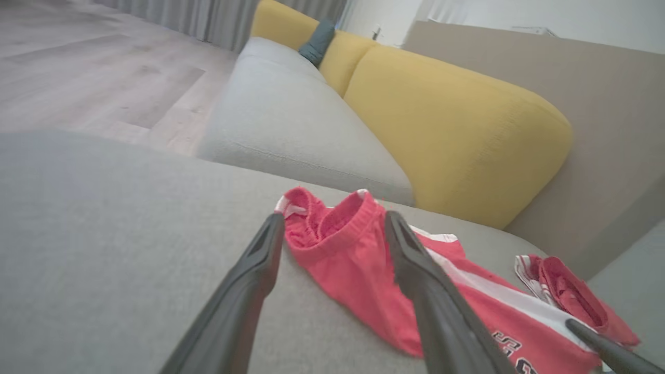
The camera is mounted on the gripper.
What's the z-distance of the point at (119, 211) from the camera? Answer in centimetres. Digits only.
23
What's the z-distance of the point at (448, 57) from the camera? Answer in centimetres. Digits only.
125
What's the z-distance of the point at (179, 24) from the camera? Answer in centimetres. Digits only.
281
